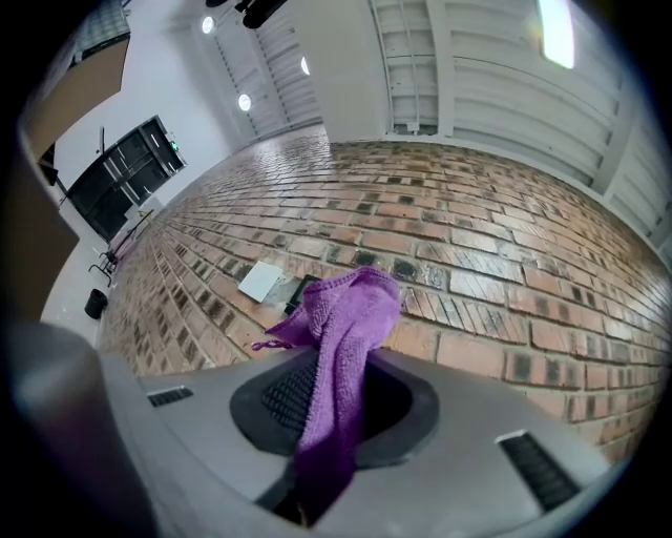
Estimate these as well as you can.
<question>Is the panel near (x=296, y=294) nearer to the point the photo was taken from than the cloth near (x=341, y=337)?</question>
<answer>No</answer>
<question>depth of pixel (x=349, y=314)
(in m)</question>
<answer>The depth is 0.099 meters.</answer>
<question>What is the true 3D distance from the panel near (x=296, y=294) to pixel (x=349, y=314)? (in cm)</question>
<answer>The distance is about 21.4 centimeters.</answer>
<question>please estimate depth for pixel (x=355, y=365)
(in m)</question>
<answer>It's 0.081 meters away.</answer>
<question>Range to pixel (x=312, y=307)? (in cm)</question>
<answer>10.0 centimeters or so.</answer>
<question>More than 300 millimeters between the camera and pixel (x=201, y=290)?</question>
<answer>Yes</answer>
